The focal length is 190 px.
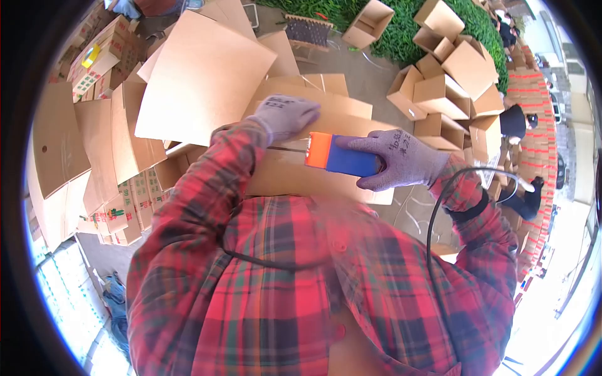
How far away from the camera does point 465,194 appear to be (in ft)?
0.75

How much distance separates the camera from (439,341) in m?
0.12

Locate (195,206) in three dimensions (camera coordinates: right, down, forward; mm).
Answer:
(-154, 19, 206)

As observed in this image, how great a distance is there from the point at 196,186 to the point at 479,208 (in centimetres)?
42.2

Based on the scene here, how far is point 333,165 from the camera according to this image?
0.30m

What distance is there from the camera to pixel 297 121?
315 mm

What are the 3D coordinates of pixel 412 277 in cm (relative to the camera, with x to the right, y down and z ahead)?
(10.4, 9.4, 17.7)

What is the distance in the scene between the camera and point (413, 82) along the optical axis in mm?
1161

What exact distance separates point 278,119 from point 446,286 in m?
0.34

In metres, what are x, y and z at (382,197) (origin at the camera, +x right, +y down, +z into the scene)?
(0.155, 0.013, 0.446)

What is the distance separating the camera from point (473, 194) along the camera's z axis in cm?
22.6

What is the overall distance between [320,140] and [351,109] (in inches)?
19.04

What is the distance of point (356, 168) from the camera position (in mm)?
292

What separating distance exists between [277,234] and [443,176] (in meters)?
0.24

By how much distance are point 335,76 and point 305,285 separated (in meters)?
0.81

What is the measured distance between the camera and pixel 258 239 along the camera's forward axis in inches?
7.25

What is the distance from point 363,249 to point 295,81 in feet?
2.30

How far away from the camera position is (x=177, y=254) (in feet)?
0.50
